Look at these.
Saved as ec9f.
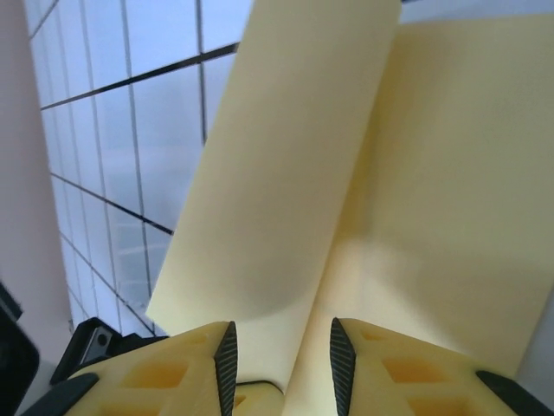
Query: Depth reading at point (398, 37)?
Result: 9.2 centimeters
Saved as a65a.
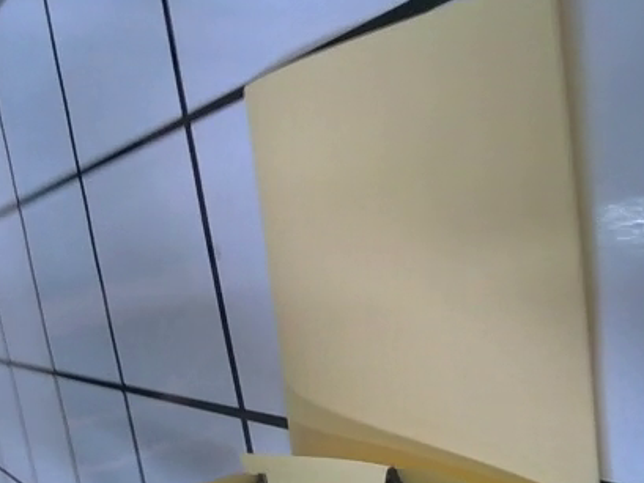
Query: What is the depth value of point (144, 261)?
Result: 24.6 centimeters
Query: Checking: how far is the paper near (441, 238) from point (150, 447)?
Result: 19.5 centimeters
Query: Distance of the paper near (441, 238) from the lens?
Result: 13.6 centimeters
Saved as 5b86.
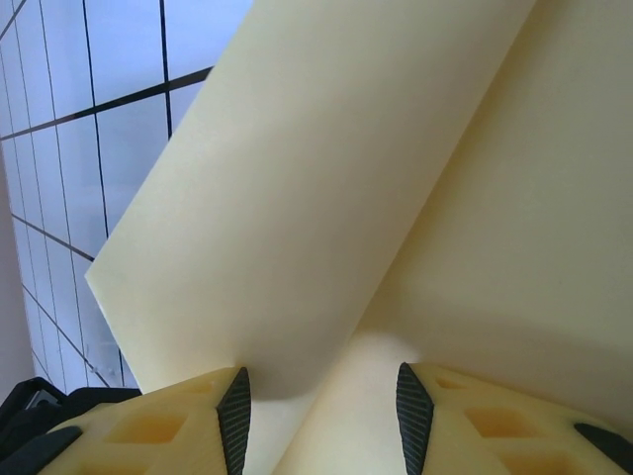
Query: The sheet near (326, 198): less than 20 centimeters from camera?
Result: Yes
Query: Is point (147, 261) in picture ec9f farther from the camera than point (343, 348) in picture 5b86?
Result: Yes
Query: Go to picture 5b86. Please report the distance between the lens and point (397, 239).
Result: 9.1 centimeters
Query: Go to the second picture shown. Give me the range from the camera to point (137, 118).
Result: 23.1 centimeters
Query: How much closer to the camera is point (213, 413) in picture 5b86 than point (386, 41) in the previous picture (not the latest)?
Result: 6.9 centimeters
